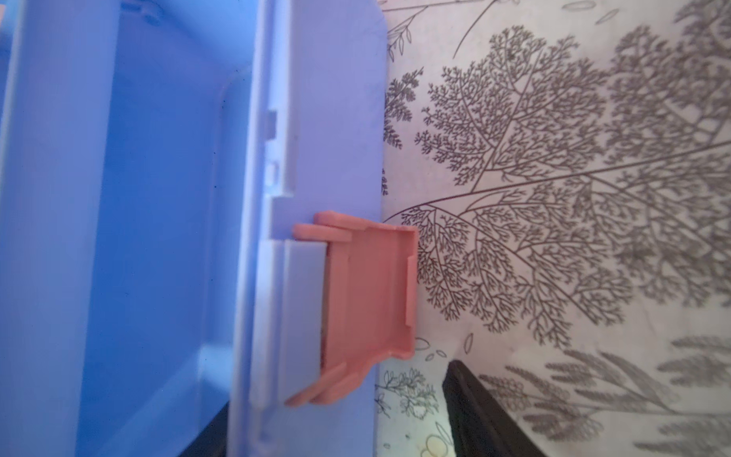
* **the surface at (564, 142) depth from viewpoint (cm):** 9.2
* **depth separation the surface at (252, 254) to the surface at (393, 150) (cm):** 6.7
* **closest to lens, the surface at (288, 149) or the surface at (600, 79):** surface at (288, 149)
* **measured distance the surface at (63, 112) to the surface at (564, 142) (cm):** 16.1
